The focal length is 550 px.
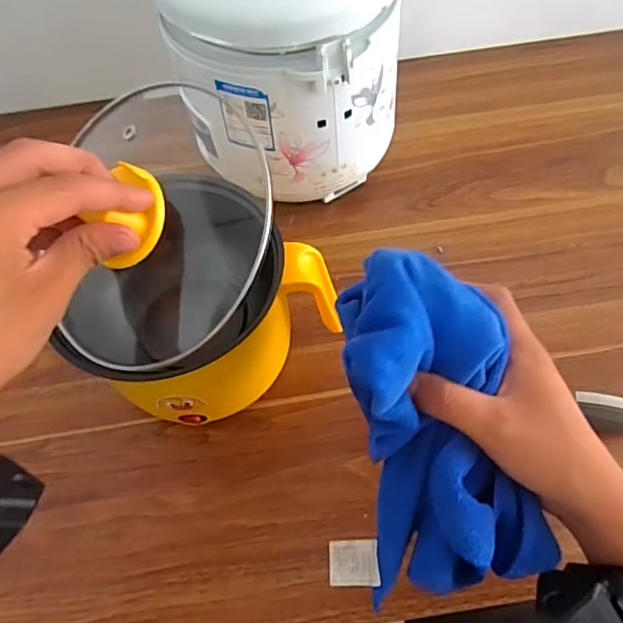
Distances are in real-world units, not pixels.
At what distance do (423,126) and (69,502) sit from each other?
0.53 metres

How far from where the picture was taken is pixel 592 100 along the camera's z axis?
0.63 metres

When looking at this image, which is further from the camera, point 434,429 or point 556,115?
point 556,115

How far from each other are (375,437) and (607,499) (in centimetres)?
12.1

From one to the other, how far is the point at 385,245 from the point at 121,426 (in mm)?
297

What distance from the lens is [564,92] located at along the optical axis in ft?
2.12

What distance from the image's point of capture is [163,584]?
1.340ft

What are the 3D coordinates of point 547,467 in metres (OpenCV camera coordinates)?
(0.121, 0.080, 0.275)

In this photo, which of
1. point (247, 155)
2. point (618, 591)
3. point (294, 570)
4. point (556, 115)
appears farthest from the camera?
point (556, 115)

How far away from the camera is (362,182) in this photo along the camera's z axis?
1.919 feet

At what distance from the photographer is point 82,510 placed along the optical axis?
0.44 meters

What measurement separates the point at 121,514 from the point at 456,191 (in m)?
0.44

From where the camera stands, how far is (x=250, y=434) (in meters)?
0.46

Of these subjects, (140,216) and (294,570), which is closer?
(140,216)

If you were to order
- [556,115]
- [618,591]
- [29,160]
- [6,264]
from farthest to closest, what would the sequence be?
[556,115]
[618,591]
[29,160]
[6,264]

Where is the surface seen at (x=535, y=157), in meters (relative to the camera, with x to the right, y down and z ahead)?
(0.247, -0.170, 0.593)

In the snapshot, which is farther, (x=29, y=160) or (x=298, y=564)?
(x=298, y=564)

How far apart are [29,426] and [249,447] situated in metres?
0.20

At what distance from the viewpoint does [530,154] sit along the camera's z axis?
0.60 meters

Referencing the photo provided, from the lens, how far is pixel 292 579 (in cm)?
40.0

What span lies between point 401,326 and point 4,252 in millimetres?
176

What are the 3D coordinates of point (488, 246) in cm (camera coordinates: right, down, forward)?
(17.3, -6.3, 52.7)

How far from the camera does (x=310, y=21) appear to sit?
1.356 feet
